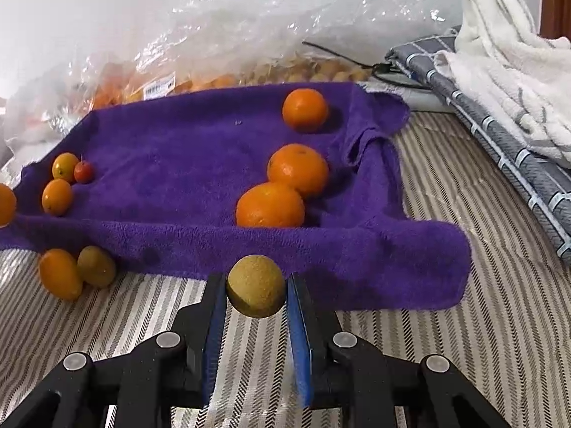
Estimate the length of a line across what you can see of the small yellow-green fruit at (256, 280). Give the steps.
Physical size ≈ 2.5 cm
Opposite edges: (254, 318), (258, 255)
Apparent size = √((258 − 254)² + (318 − 255)²) = 63 px
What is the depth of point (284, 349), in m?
0.139
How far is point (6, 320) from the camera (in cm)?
16.9
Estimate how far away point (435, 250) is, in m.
0.133
